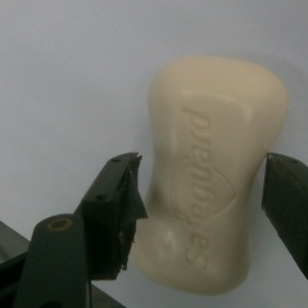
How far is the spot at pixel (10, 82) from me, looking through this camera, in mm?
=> 148 millimeters
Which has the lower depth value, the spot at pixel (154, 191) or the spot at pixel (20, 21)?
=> The spot at pixel (154, 191)
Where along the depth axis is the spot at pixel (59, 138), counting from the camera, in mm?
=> 147 millimeters
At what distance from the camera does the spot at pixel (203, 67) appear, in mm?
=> 88 millimeters
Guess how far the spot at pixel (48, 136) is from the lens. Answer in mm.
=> 148 millimeters
